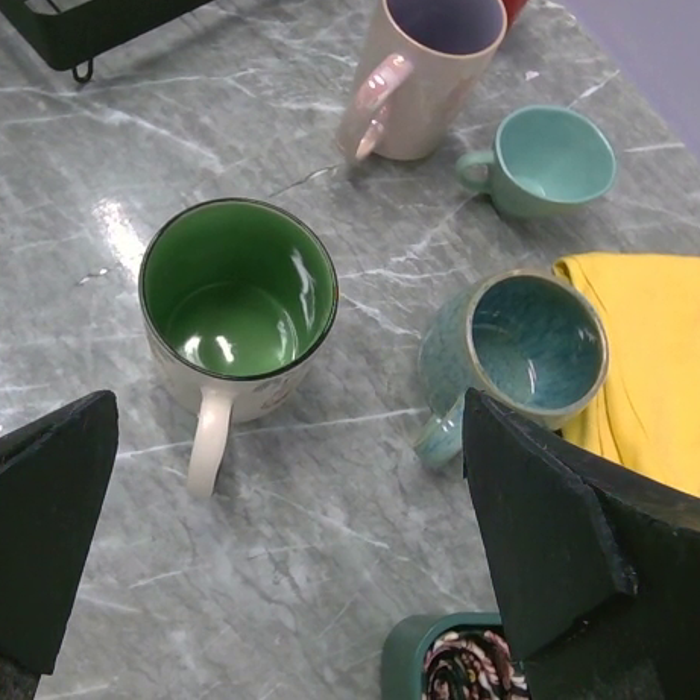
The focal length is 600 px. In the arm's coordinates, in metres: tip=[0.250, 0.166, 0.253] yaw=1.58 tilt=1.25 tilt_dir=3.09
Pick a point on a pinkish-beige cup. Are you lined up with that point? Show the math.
Pinkish-beige cup: at (425, 55)
Going straight down, the gripper lands at: (240, 500)
Offset right in the picture ≈ 0.100 m
Offset up in the picture ≈ 0.262 m
Picture right, in the arm's axes = (cos(yaw), sin(yaw)) = (cos(1.58), sin(1.58)) = (-0.009, 1.000)
Picture up, in the arm's axes = (-sin(yaw), cos(yaw)) = (-1.000, -0.009)
Move = offset right × picture right + offset up × picture up = 0.100 × (-0.009, 1.000) + 0.262 × (-1.000, -0.009) = (-0.263, 0.098) m
New position = tip + move = (0.250, 0.166) + (-0.263, 0.098) = (-0.013, 0.264) m
Distance to move = √((-0.263)² + 0.098²) = 0.281 m
Lined up (within 0.02 m)? 0.281 ≥ 0.02, so no
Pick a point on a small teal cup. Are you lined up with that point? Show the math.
Small teal cup: at (551, 155)
Going straight down, the gripper lands at: (240, 500)
Offset right in the picture ≈ 0.232 m
Offset up in the picture ≈ 0.263 m
Picture right, in the arm's axes = (cos(yaw), sin(yaw)) = (cos(1.58), sin(1.58)) = (-0.009, 1.000)
Picture up, in the arm's axes = (-sin(yaw), cos(yaw)) = (-1.000, -0.009)
Move = offset right × picture right + offset up × picture up = 0.232 × (-0.009, 1.000) + 0.263 × (-1.000, -0.009) = (-0.265, 0.230) m
New position = tip + move = (0.250, 0.166) + (-0.265, 0.230) = (-0.015, 0.396) m
Distance to move = √((-0.265)² + 0.230²) = 0.351 m
Lined up (within 0.02 m)? 0.351 ≥ 0.02, so no
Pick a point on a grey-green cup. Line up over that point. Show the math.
Grey-green cup: at (517, 351)
Going straight down, the gripper lands at: (240, 500)
Offset right in the picture ≈ 0.192 m
Offset up in the picture ≈ 0.104 m
Picture right, in the arm's axes = (cos(yaw), sin(yaw)) = (cos(1.58), sin(1.58)) = (-0.009, 1.000)
Picture up, in the arm's axes = (-sin(yaw), cos(yaw)) = (-1.000, -0.009)
Move = offset right × picture right + offset up × picture up = 0.192 × (-0.009, 1.000) + 0.104 × (-1.000, -0.009) = (-0.106, 0.191) m
New position = tip + move = (0.250, 0.166) + (-0.106, 0.191) = (0.144, 0.357) m
Distance to move = √((-0.106)² + 0.191²) = 0.218 m
Lined up to begin with (within 0.02 m)? 0.218 ≥ 0.02, so no
